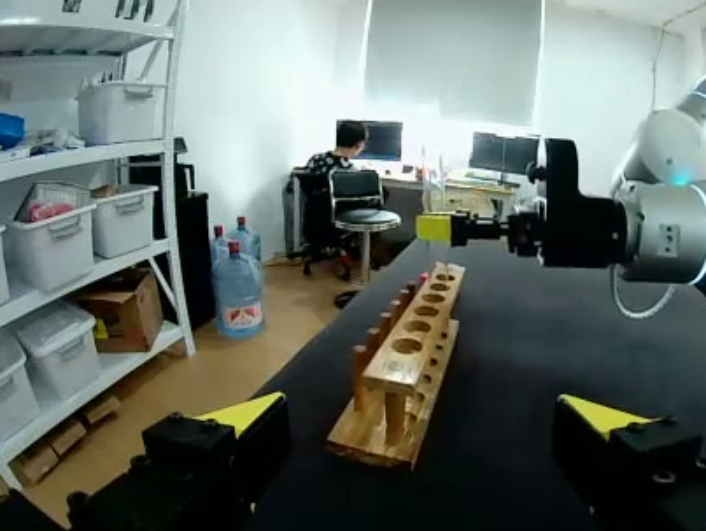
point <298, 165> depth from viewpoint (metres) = 3.0
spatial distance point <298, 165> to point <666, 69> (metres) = 3.1
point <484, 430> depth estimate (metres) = 0.3
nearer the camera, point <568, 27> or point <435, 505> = point <435, 505>
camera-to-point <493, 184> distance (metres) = 2.4
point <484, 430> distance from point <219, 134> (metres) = 2.4
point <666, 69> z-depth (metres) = 1.7
